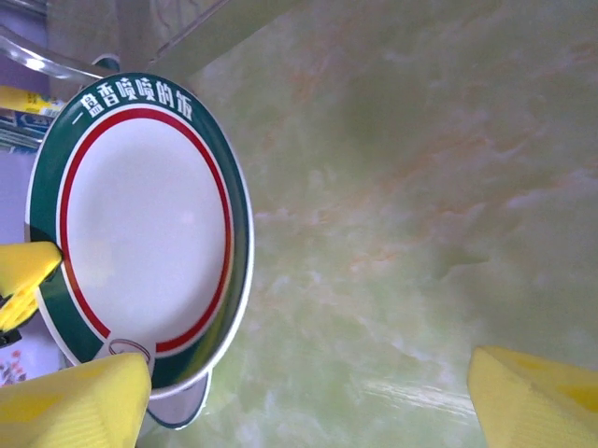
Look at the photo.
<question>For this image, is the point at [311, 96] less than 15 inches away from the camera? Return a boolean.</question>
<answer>true</answer>
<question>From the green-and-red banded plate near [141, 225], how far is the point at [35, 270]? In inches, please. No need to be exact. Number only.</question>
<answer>3</answer>
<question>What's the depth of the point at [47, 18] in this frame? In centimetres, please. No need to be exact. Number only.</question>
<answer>65</answer>
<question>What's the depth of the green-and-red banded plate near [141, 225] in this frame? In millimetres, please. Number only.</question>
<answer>219</answer>
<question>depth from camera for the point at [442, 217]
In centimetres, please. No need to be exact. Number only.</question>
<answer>19</answer>
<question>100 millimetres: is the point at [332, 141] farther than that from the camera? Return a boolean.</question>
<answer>true</answer>
